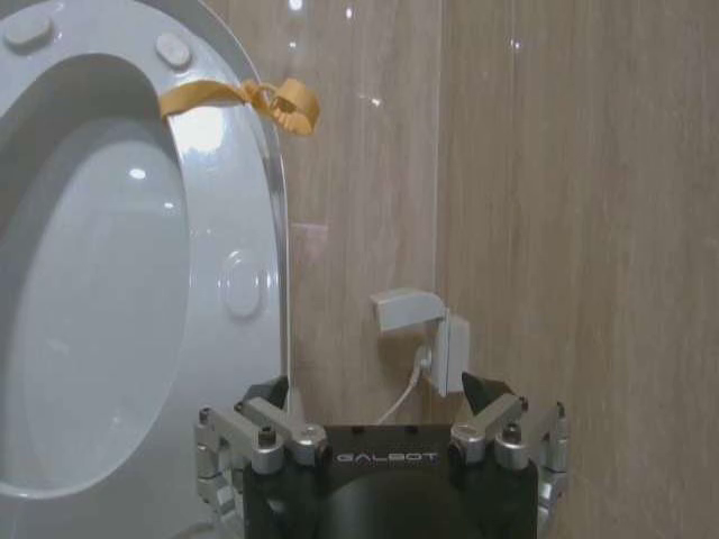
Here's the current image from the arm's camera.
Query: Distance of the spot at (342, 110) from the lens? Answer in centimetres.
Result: Depth: 69.7 centimeters.
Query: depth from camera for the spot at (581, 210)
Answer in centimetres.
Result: That's 38.2 centimeters.
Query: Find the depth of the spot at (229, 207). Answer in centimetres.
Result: Around 33.8 centimeters.
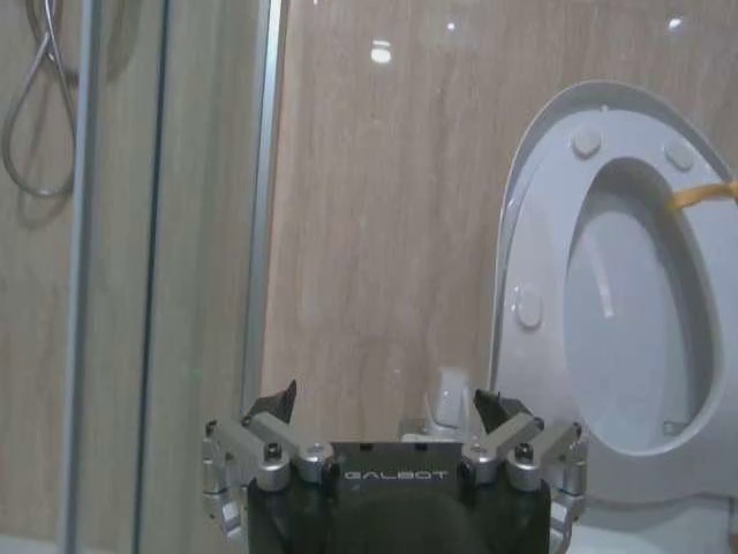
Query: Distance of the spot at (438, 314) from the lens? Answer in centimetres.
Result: Depth: 78.2 centimeters.
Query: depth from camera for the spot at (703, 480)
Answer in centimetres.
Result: That's 49.7 centimeters.
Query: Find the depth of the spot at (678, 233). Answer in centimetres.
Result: Around 50.6 centimeters.
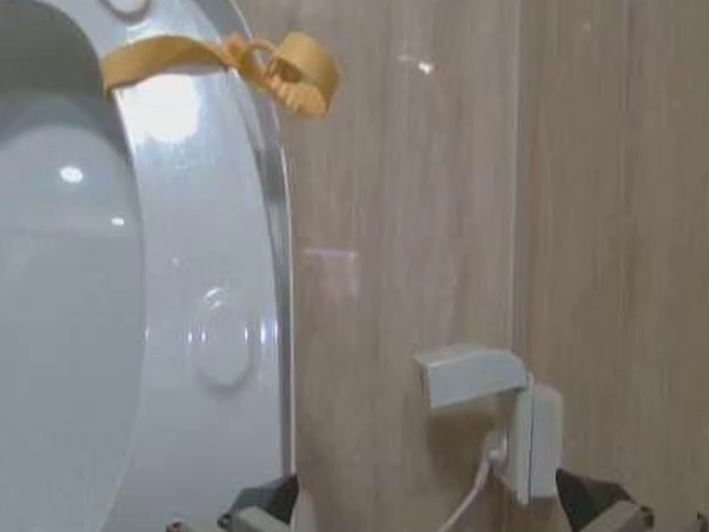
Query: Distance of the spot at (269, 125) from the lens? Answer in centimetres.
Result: Depth: 38.7 centimeters.
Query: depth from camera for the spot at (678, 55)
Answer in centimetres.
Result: That's 42.8 centimeters.
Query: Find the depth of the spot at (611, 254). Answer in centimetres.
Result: Around 50.2 centimeters.
